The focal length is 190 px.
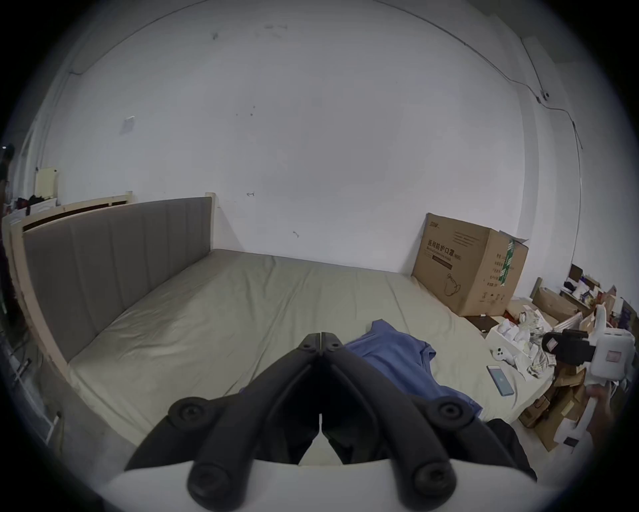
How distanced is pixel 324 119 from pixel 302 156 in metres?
0.296

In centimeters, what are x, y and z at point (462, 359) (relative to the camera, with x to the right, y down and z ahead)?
(52.1, 37.5, 49.2)

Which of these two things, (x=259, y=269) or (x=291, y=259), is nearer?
(x=259, y=269)

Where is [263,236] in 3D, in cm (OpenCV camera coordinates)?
(-37.1, -13.7, 121.5)

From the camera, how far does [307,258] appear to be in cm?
128.3

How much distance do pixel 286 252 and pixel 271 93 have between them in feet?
3.634

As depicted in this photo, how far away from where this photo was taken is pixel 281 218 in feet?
3.905

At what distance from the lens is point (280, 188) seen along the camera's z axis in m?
1.131

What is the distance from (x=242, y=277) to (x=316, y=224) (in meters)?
0.591

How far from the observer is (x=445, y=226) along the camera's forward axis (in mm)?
1044

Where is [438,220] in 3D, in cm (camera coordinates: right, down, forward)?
(81.8, -25.0, 112.5)

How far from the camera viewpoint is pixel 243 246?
1.224m

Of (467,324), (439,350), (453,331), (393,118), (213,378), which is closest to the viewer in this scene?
(213,378)

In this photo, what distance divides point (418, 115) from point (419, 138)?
0.188 meters

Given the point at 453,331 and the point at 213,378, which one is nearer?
the point at 213,378

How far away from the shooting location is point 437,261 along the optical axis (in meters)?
1.090

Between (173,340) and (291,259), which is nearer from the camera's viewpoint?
(173,340)

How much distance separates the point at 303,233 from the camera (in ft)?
4.033

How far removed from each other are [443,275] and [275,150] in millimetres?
1310

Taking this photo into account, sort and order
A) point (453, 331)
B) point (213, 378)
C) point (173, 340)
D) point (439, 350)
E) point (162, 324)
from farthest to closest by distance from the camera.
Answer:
point (453, 331) → point (439, 350) → point (162, 324) → point (173, 340) → point (213, 378)

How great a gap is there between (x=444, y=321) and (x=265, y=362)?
2.626ft

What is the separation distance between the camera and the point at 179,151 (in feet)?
3.181

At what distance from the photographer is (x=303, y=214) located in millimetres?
1193
